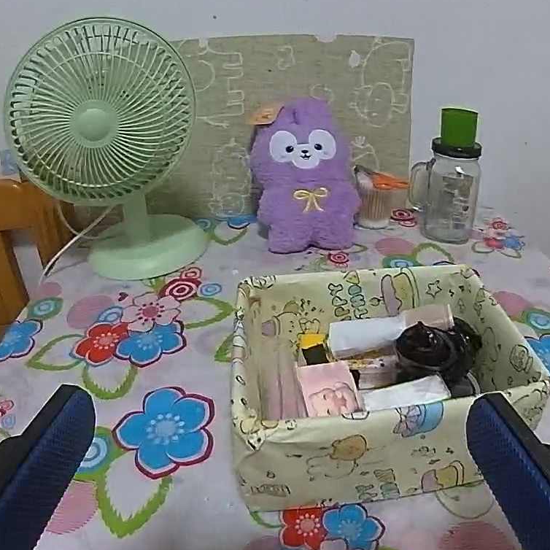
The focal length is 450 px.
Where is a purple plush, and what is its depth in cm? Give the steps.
Position in the image: (300, 160)
Opposite edges: (258, 182), (351, 169)
Apparent span = √((351 − 258)² + (182 − 169)²) = 94 px
True span ≈ 12.9 cm
Depth = focal length × true span ÷ apparent span = 450 × 12.9 ÷ 94 = 61.8 cm
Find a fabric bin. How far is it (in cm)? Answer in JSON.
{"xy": [384, 454], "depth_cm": 23.7}
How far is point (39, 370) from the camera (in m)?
0.40
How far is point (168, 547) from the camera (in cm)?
24.6
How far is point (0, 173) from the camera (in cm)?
64.7
